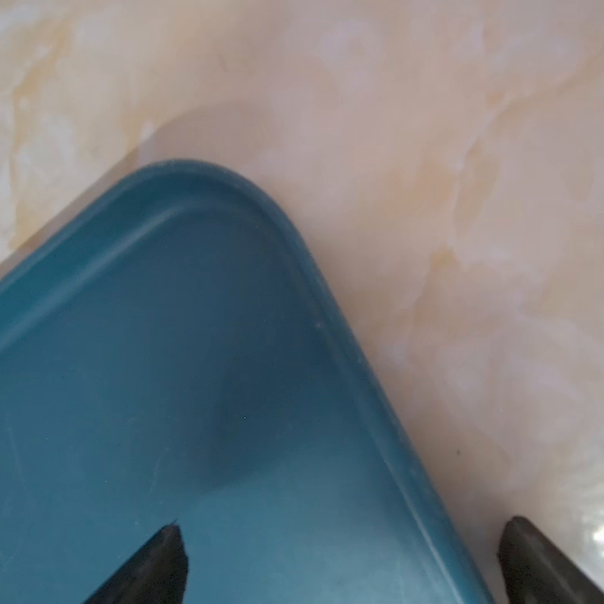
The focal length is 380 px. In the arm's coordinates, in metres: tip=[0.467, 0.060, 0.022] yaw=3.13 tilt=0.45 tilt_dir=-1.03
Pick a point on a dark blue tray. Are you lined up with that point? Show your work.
Dark blue tray: at (151, 384)
Where the gripper would land: (350, 535)
Offset right in the image: about -0.058 m
Offset up in the image: about 0.033 m
Image right, in the arm's axes = (cos(yaw), sin(yaw)) = (cos(3.13), sin(3.13)) = (-1.000, 0.012)
Image up, in the arm's axes = (-sin(yaw), cos(yaw)) = (-0.012, -1.000)
Move = offset right * image right + offset up * image up = -0.058 * (-1.000, 0.012) + 0.033 * (-0.012, -1.000) = (0.058, -0.034) m
Target = tip + move = (0.467, 0.060) + (0.058, -0.034) = (0.525, 0.026) m
Length of the move = sqrt(0.058^2 + (-0.034)^2) = 0.067 m
Lined up (within 0.02 m)? 0.067 >= 0.02, so no
